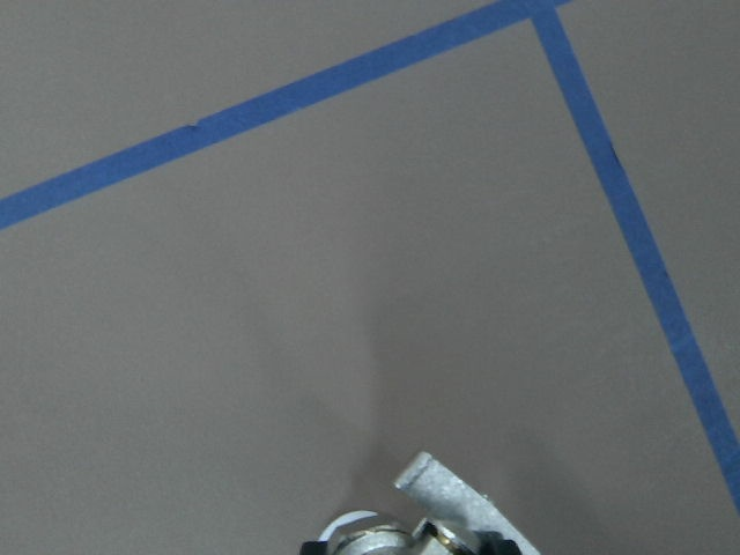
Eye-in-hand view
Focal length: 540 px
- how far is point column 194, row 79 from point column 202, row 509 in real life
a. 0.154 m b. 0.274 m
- a.
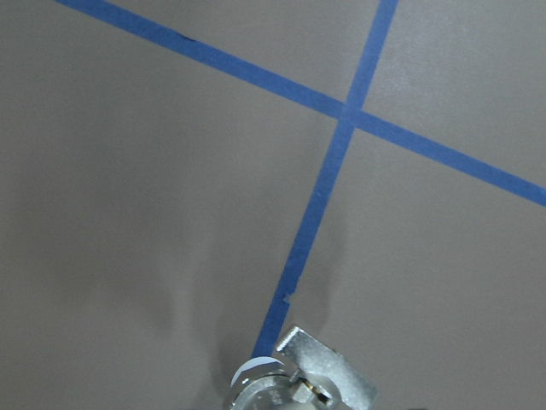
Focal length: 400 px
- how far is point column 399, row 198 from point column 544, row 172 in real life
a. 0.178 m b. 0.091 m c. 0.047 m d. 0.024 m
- b.
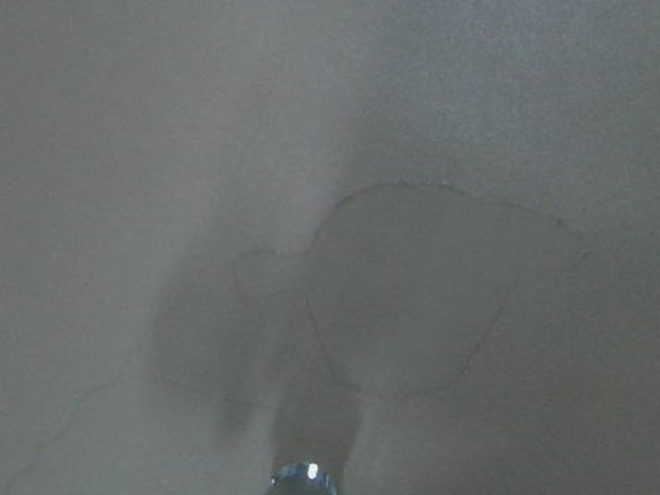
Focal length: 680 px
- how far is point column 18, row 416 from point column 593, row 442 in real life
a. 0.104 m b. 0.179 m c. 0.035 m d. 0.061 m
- b.
